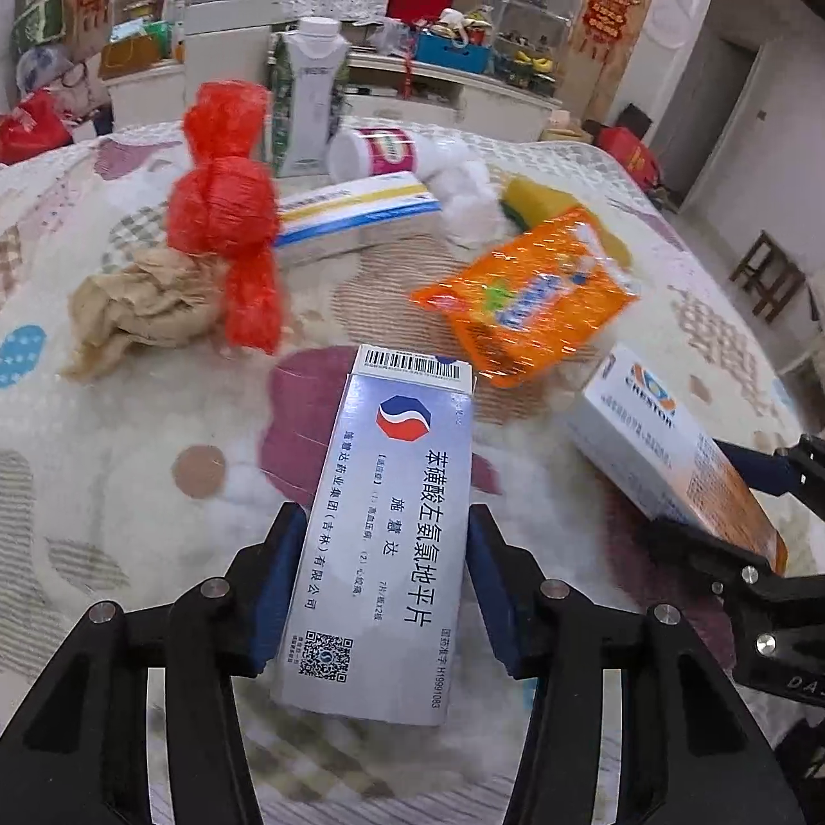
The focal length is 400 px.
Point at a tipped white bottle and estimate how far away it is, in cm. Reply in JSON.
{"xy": [383, 151], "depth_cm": 21.9}
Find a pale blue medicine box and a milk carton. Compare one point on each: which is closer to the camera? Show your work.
Pale blue medicine box: at (389, 533), depth ~ 10.6 cm
Milk carton: at (309, 96), depth ~ 20.1 cm
Comparison: 10.6 < 20.1
Closer: pale blue medicine box
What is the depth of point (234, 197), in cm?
12.7
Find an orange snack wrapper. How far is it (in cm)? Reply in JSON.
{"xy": [524, 295], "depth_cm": 18.4}
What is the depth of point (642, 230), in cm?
33.7
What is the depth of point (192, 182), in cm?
11.8
